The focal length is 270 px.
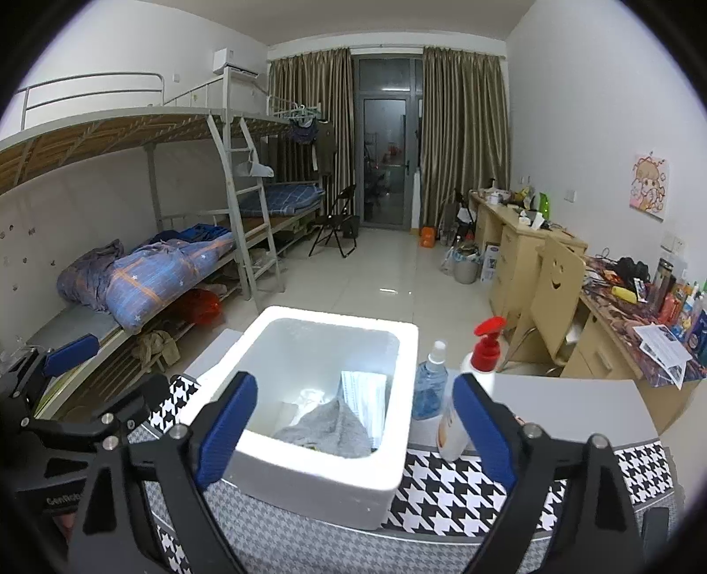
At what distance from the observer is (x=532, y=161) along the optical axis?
2089mm

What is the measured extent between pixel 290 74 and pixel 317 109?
0.869 meters

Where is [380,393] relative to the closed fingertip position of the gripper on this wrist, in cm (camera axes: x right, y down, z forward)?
(2.7, 6.2, 14.8)

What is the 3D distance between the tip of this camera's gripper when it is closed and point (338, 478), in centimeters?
7.4

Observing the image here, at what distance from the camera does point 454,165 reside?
300.9 cm

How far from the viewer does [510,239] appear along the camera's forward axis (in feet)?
5.143

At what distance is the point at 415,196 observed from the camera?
11.488ft

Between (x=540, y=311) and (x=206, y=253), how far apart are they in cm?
186.8

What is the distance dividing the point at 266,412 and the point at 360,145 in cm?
381.2

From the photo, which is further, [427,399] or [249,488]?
[427,399]

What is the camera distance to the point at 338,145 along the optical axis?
3.225 metres

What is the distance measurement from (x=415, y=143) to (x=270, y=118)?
80.31 inches

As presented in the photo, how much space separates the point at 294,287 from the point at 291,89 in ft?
9.808

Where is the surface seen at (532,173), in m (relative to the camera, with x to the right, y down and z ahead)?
(1.855, -1.323, 2.132)

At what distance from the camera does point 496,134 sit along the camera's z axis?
2.646 metres

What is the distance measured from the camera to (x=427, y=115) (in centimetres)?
278.3

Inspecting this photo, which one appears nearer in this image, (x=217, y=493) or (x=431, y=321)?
(x=217, y=493)

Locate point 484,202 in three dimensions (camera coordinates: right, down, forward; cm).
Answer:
(123.4, -92.9, 223.3)

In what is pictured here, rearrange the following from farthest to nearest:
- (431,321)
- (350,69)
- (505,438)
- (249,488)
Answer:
(350,69) > (431,321) > (249,488) > (505,438)

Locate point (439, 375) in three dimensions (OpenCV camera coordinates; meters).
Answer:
(0.108, 0.093, 0.320)

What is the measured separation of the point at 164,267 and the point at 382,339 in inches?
49.80

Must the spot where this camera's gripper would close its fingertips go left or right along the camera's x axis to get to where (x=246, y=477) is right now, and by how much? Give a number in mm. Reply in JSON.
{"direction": "left", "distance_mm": 97}

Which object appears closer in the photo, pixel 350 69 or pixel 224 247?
pixel 224 247

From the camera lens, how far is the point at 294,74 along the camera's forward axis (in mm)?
2798

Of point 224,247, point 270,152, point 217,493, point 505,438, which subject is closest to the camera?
point 505,438

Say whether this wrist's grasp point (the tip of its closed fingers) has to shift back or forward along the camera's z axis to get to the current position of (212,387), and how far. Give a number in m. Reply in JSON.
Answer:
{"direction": "forward", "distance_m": 0.071}

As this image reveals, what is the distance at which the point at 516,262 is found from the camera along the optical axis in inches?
57.87
